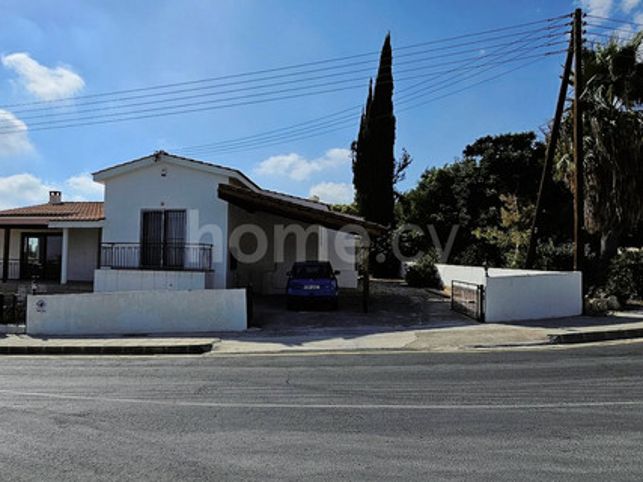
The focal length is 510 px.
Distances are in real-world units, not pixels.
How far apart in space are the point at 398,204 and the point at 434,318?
77.2 ft

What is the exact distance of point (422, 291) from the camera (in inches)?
882

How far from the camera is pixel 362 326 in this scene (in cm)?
1305

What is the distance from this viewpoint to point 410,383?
715cm

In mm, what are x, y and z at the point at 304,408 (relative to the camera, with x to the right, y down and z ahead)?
(-194, 1970, 5953)

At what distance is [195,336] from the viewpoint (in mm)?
12231

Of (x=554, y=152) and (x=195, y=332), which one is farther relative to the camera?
(x=554, y=152)

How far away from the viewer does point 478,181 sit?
30596 millimetres

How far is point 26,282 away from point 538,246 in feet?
68.4

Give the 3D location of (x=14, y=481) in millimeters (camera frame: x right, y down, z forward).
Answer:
(-2354, 1841, 3894)

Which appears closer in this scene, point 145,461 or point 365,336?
point 145,461

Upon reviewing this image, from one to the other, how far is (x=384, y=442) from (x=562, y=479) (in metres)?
1.52

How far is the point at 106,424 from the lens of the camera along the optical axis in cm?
544

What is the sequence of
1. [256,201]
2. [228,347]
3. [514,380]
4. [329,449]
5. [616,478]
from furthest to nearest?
1. [256,201]
2. [228,347]
3. [514,380]
4. [329,449]
5. [616,478]

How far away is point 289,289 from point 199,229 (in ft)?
12.3

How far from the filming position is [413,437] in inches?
190

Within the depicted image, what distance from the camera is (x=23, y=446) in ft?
15.4

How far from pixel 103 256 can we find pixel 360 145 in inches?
807

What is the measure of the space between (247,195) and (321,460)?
38.4ft

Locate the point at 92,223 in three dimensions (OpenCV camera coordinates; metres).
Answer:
(-8.05, -0.61, 17.87)

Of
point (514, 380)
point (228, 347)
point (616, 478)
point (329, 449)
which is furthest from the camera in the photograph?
point (228, 347)

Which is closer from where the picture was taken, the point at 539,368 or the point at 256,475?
the point at 256,475

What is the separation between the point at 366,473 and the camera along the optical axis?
156 inches
